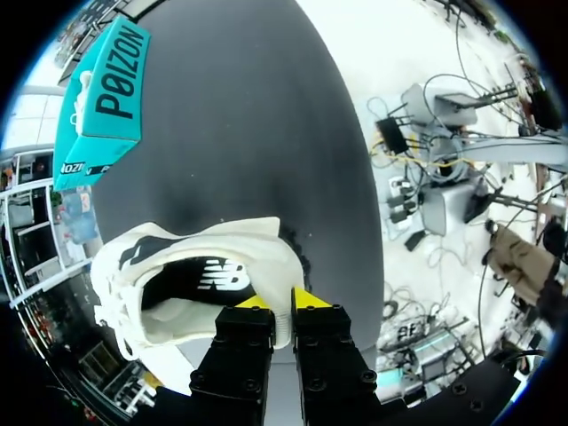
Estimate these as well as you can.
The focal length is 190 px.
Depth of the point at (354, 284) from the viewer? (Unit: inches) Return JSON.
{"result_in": 11.6}
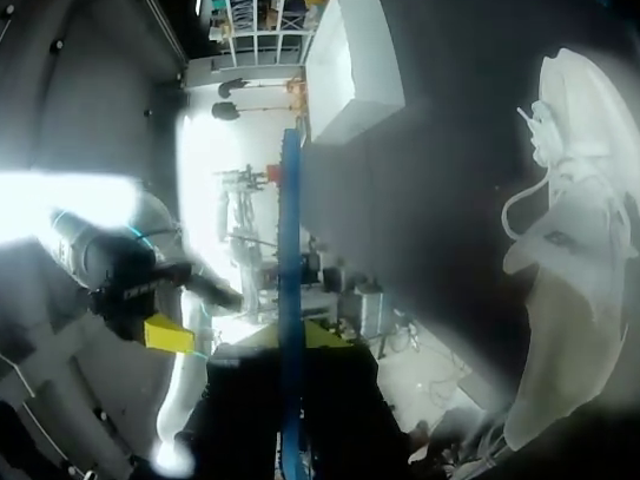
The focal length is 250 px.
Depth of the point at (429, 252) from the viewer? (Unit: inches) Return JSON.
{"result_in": 15.2}
